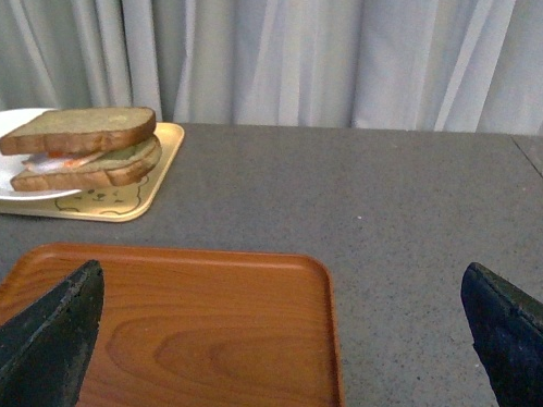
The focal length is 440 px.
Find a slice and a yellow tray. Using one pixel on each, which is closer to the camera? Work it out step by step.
Slice: at (71, 131), depth ≈ 45.2 cm
Yellow tray: at (118, 204), depth ≈ 51.5 cm
Depths: 45.2 < 51.5
Closer: slice
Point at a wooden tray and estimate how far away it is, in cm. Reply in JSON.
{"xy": [217, 341], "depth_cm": 35.8}
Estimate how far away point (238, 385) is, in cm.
32.5
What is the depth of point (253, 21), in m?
0.579
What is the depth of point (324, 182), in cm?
55.1
